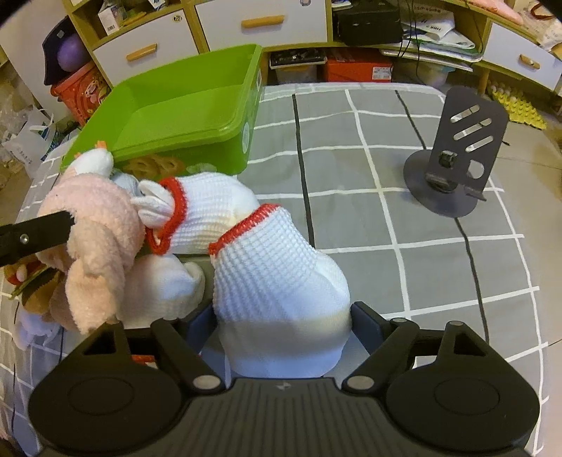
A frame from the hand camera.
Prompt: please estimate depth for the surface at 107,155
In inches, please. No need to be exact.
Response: Approx. 8 in

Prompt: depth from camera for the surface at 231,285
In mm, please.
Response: Approx. 112 mm

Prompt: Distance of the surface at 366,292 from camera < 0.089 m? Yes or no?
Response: No

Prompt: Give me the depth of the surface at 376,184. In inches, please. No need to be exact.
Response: Approx. 9 in

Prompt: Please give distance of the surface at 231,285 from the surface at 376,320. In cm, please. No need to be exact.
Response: Approx. 6 cm

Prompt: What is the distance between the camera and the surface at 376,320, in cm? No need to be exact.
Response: Approx. 10 cm

